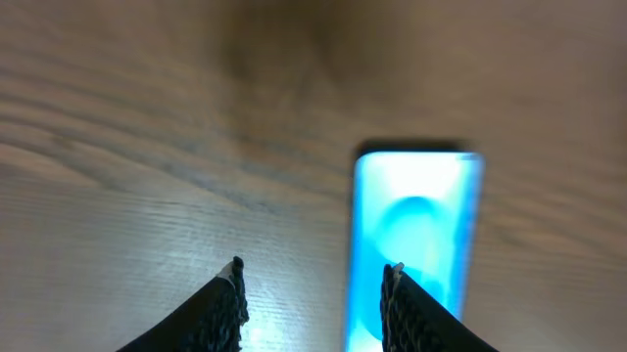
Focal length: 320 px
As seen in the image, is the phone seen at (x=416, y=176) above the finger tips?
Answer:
Yes
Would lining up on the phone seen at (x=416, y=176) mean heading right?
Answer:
Yes
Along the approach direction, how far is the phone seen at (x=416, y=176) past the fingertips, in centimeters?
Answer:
9.7 centimeters
